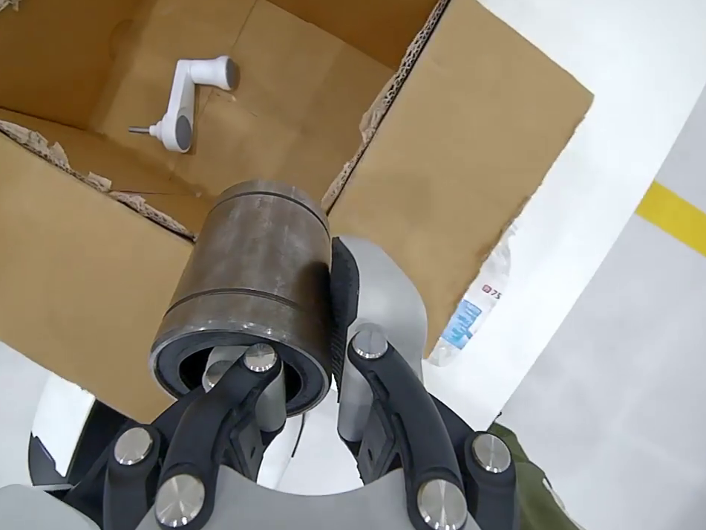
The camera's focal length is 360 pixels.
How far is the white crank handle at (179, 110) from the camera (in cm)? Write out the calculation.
True size ≈ 10.6 cm
Opposite edges: (158, 140), (219, 56)
Apparent size = √((219 − 158)² + (140 − 56)²) = 104 px
Distance from the camera = focal length × true size / apparent size = 360 × 10.6 / 104 = 36.7 cm
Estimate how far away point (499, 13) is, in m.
0.35
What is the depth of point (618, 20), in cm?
34.1
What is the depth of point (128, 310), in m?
0.26
